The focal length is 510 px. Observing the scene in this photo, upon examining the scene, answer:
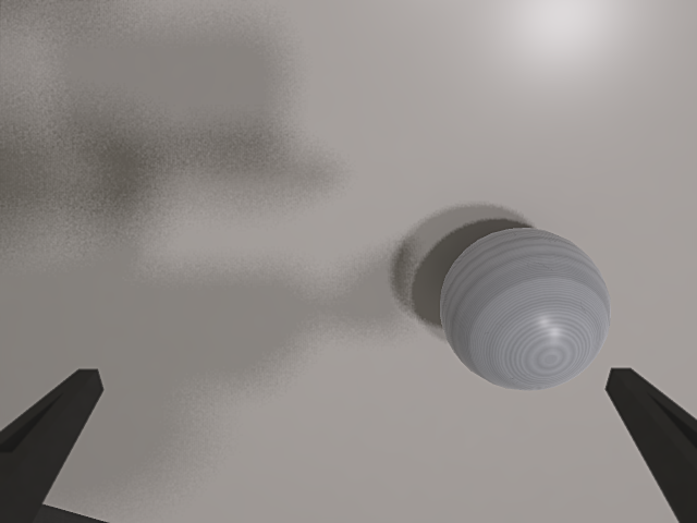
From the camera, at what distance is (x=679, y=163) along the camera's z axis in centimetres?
18.8

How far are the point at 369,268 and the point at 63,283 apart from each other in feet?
0.401

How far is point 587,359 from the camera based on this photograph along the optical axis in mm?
161

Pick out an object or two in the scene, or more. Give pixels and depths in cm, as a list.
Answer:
- ball [525, 308]: 15.4 cm

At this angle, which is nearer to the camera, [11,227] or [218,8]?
[218,8]

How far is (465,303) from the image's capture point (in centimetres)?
16.6

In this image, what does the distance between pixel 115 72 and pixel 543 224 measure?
16.2 cm

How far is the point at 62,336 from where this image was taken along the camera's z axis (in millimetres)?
217

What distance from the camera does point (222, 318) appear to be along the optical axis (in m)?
0.214

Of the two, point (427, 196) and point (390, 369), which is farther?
point (390, 369)

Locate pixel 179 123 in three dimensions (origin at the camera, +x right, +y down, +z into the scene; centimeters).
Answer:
(-5.8, -4.7, 17.7)

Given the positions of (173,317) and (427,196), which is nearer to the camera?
(427,196)

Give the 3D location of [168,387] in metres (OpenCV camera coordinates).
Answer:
(-0.081, 0.057, 0.231)

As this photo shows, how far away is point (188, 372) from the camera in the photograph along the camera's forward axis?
0.745 feet

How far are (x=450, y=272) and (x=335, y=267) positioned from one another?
0.047 metres

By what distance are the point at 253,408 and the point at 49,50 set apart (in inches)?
6.40

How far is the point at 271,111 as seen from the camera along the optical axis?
17.6 centimetres

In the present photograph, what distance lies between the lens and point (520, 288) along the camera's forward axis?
0.512 feet
